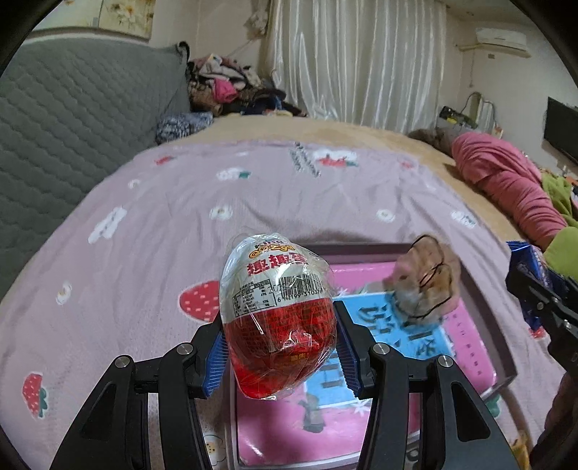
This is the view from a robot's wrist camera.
[request] Say how much deeper the lilac strawberry-print sheet at (180,217) sits than the box at (470,281).
(A) 21.8 centimetres (B) 14.3 centimetres (C) 33.1 centimetres (D) 9.4 centimetres
[reply] (D)
[request] Tell me the distance from the viewpoint to the spot at (302,331).
(A) 8.1 centimetres (B) 13.1 centimetres
[reply] (A)
[request] What depth would a depth sensor at the camera report for the wrapped red-and-white egg at (277,315)?
(A) 2.8 centimetres (B) 13.6 centimetres (C) 4.8 centimetres (D) 8.1 centimetres
[reply] (D)
